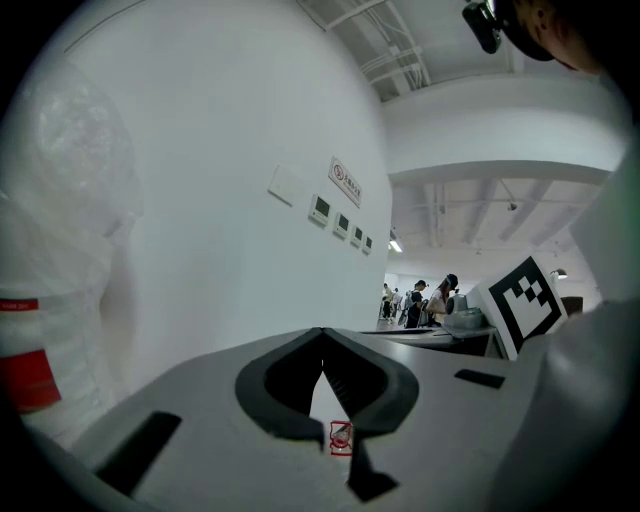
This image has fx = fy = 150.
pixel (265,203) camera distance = 361 millimetres
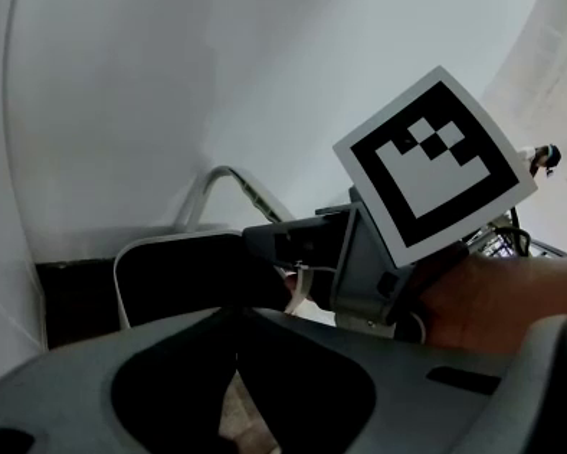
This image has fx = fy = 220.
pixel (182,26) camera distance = 111 millimetres
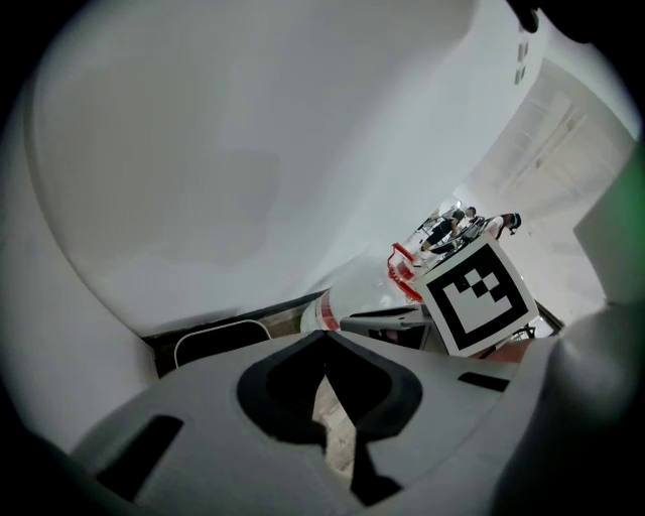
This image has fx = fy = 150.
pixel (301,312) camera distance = 719 millimetres
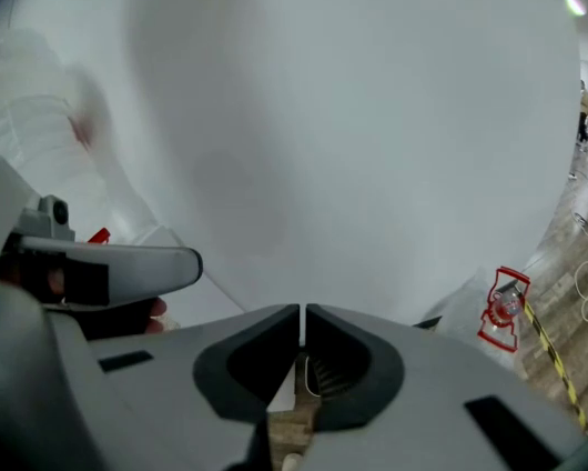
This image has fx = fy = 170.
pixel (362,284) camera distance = 390 millimetres
